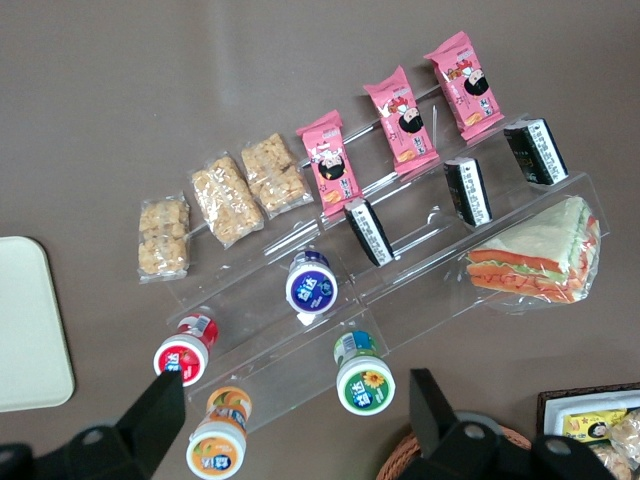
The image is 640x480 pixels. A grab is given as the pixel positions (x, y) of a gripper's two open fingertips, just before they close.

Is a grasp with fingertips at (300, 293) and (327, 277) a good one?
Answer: No

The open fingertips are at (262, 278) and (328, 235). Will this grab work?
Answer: No

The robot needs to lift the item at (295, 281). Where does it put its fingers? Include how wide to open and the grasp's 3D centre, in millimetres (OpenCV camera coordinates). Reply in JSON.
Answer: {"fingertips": [[278, 284], [344, 280]], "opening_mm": 74, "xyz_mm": [-14, 48, 438]}

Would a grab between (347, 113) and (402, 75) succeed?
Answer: No

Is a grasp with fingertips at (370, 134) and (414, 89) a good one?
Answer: Yes

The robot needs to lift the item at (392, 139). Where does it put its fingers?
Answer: [[373, 152], [422, 103]]

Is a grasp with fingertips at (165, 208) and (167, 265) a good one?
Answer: No

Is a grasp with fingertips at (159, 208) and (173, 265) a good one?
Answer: No

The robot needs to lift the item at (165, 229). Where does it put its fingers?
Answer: [[136, 248], [197, 241]]

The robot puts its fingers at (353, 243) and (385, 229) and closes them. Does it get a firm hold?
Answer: Yes

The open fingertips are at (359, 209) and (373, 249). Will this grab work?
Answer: No

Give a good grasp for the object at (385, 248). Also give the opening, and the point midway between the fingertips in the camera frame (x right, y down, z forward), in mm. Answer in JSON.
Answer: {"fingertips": [[346, 239], [385, 219]], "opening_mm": 51, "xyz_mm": [49, -13, 455]}

